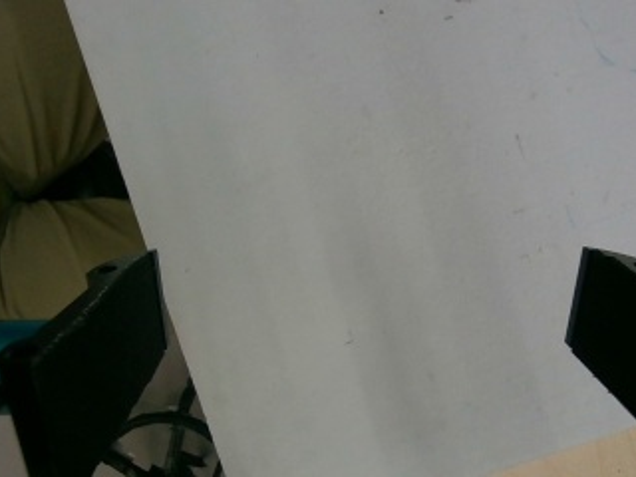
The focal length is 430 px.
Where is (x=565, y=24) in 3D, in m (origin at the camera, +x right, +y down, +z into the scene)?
(0.152, -0.131, 0.262)

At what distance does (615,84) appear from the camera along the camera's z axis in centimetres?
26.0

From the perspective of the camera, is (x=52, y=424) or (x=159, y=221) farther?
(x=159, y=221)

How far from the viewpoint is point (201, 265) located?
27.0 cm

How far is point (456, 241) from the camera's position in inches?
10.39

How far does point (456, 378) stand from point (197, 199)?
19.4 centimetres

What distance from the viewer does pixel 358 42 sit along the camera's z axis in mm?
268

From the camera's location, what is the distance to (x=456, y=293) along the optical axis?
0.26 m

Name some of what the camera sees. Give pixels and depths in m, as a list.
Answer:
- table [416,199]: 0.265 m

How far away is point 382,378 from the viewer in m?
0.27

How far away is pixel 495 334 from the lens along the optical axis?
0.26m

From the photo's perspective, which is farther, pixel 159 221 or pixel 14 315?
pixel 14 315

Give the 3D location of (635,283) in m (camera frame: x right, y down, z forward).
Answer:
(0.059, 0.008, 0.080)

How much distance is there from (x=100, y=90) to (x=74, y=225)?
0.19m

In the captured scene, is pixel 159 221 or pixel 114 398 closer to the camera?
pixel 114 398

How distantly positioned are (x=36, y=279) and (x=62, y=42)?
228mm

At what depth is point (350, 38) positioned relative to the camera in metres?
0.27

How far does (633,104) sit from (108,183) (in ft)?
1.66
